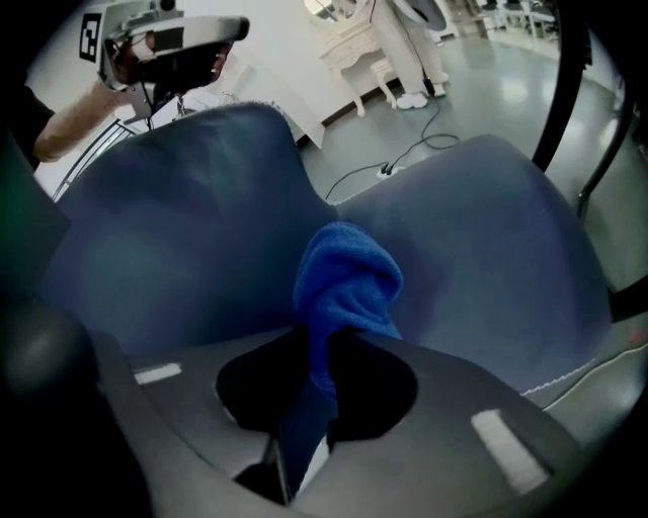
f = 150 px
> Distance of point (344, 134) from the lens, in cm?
Roughly 143.6 cm.
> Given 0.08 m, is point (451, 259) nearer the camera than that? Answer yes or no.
no
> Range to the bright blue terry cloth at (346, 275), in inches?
3.8 in.
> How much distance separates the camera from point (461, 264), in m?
I'd say 0.154 m.
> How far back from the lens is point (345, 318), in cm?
Estimated at 8.8 cm.
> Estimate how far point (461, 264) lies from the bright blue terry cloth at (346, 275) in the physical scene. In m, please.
I'd say 0.171 m.
